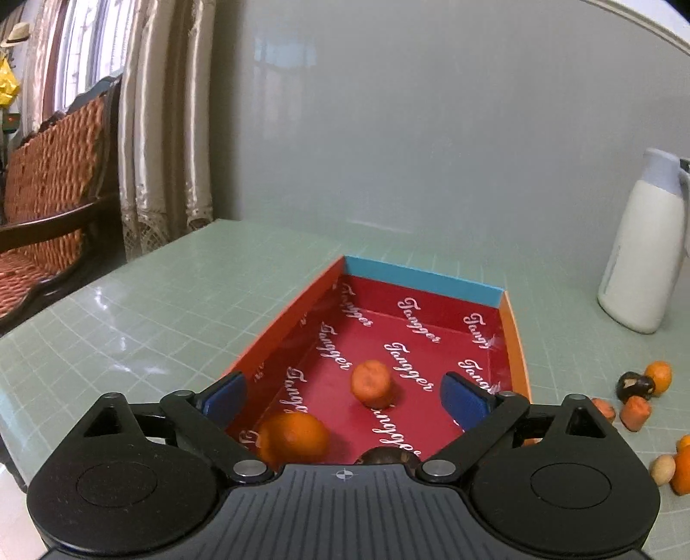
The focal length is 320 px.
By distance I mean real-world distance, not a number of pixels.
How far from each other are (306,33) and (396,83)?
7.99 inches

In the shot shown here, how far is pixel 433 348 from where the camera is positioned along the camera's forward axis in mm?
284

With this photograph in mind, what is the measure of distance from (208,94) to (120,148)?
0.687ft

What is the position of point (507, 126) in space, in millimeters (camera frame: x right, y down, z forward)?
(252, -264, 398)

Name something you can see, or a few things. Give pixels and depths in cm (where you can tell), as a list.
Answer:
- red box (513,345): 21.1 cm
- green gridded table (173,302): 31.9 cm
- white jug (643,254)
- round orange (293,437): 15.6 cm
- orange carrot chunk (371,384): 21.6 cm
- dark fruit (386,455): 15.1 cm

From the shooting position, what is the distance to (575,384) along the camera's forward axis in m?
0.241

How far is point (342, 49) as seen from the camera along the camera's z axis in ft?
1.424

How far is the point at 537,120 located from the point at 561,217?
15.9 centimetres

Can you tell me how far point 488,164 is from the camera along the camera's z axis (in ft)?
1.431

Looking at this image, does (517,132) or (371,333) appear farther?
(517,132)

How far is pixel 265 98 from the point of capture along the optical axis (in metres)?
0.521

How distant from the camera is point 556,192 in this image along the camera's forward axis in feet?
1.336

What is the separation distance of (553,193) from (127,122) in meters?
0.785

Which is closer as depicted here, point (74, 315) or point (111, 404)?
point (111, 404)

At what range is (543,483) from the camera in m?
0.049

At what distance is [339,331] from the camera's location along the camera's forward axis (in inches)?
11.70

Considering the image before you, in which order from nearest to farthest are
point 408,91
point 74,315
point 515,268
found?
point 74,315, point 408,91, point 515,268

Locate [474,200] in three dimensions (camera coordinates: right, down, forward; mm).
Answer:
(208, -156, 470)
